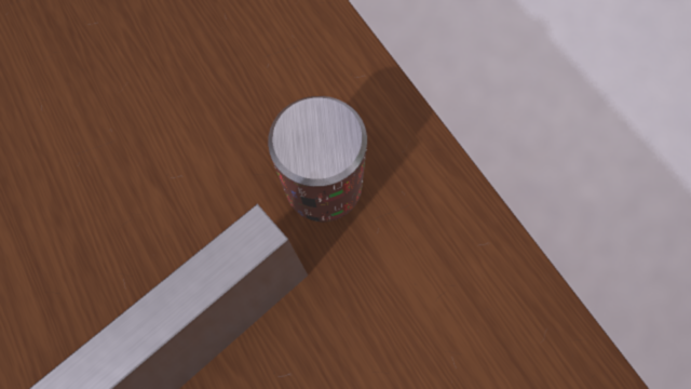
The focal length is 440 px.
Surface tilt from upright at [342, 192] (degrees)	0
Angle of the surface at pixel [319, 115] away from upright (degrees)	90
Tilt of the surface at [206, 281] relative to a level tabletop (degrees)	0
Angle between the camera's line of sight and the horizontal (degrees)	72
